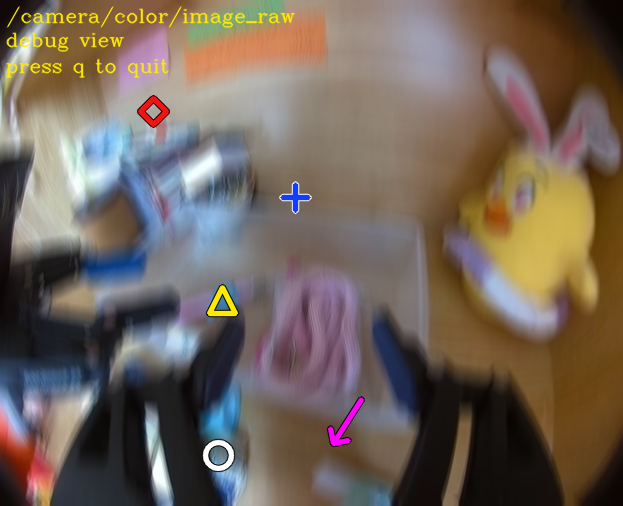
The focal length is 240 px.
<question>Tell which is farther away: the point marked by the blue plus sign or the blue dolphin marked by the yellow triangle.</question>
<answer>the point marked by the blue plus sign</answer>
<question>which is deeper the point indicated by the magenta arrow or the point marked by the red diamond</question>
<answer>the point marked by the red diamond</answer>
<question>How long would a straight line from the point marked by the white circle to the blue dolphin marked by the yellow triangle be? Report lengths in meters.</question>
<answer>0.148 m</answer>
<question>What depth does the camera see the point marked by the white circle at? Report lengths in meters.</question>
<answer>0.124 m</answer>
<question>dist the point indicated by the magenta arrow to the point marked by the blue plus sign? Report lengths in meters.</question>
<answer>0.308 m</answer>
